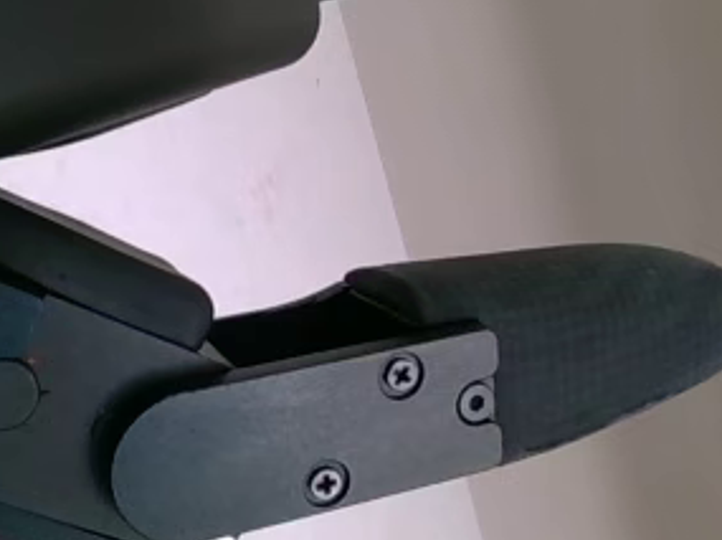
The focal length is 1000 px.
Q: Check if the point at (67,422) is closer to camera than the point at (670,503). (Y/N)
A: Y.
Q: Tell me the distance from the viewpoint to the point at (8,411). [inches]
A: 2.9
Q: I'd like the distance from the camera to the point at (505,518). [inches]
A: 29.2
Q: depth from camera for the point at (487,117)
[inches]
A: 25.3
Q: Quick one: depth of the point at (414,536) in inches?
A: 24.4
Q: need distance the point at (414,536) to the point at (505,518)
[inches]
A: 5.6
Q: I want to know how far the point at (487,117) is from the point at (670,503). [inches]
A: 12.0
